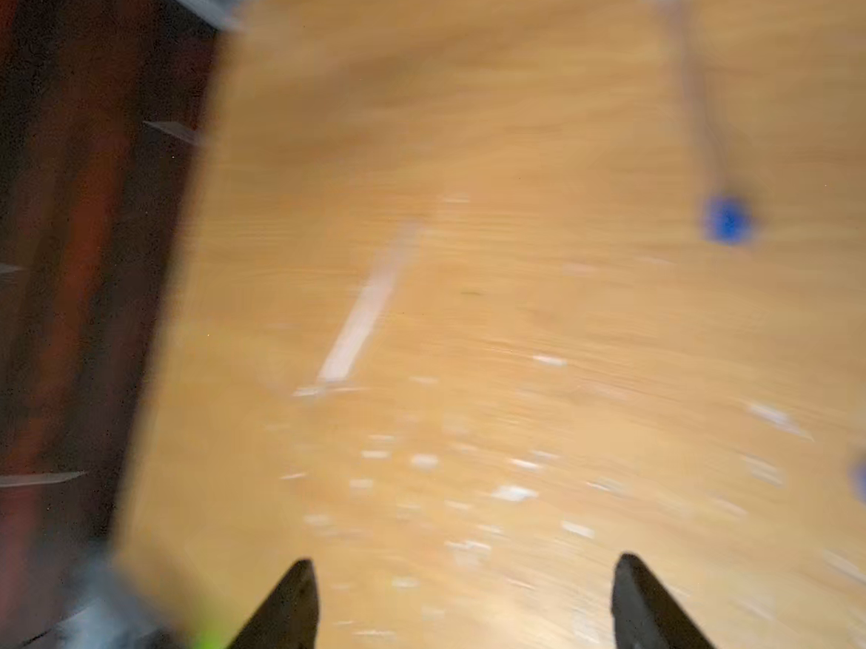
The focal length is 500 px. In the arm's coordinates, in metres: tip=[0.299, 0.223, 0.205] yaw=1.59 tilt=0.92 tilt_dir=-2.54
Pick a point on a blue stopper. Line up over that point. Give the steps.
Blue stopper: at (727, 217)
Where the gripper would land: (687, 503)
Error right in the picture ≈ 0.036 m
Error up in the picture ≈ 0.130 m
Picture right, in the arm's axes = (cos(yaw), sin(yaw)) = (cos(1.59), sin(1.59)) = (-0.019, 1.000)
Picture up, in the arm's axes = (-sin(yaw), cos(yaw)) = (-1.000, -0.019)
Move = error right * picture right + error up * picture up = 0.036 * (-0.019, 1.000) + 0.130 * (-1.000, -0.019) = (-0.131, 0.034) m
Goal = tip + move = (0.299, 0.223) + (-0.131, 0.034) = (0.168, 0.257) m
Distance to move = sqrt((-0.131)^2 + 0.034^2) = 0.135 m
Lined up to begin with (within 0.02 m)? 0.135 >= 0.02, so no
